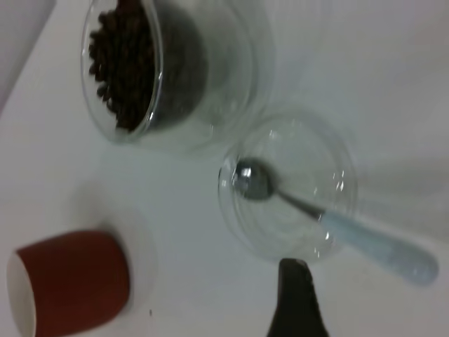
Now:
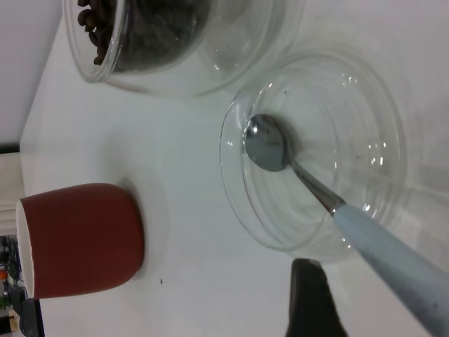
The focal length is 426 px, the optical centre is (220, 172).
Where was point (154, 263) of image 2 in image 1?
[142, 296]
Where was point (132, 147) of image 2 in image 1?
[113, 195]
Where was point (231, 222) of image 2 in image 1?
[223, 245]
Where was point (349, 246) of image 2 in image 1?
[324, 245]
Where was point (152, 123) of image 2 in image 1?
[135, 173]
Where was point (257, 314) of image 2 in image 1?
[253, 315]
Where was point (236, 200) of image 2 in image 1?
[226, 227]
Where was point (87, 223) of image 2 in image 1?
[81, 266]
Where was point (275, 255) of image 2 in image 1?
[265, 264]
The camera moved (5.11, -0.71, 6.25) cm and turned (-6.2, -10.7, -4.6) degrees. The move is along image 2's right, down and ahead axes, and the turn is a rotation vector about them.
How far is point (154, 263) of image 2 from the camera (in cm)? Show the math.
In image 1: (142, 296)
Lens distortion: small
Without the rotation = (142, 296) rotated by (6.2, 10.7, 4.6) degrees = (216, 242)
Shift in x = 216 - 154 = 62 px
Pixels from centre = 216 - 220 = -4 px
Depth = (focal length · move right - pixels from centre · move ahead) / shift = (426 · 5.11 - (-4) · 6.25) / 62 = (2176.86 - (-25)) / 62 = 2201.86 / 62 = 35.5 cm
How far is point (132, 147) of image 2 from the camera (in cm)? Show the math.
In image 1: (113, 195)
Lens distortion: small
Without the rotation = (113, 195) rotated by (6.2, 10.7, 4.6) degrees = (195, 143)
Shift in x = 195 - 132 = 63 px
Pixels from centre = 195 - 220 = -25 px
Depth = (focal length · move right - pixels from centre · move ahead) / shift = (426 · 5.11 - (-25) · 6.25) / 63 = (2176.86 - (-156.25)) / 63 = 2333.11 / 63 = 37.0 cm
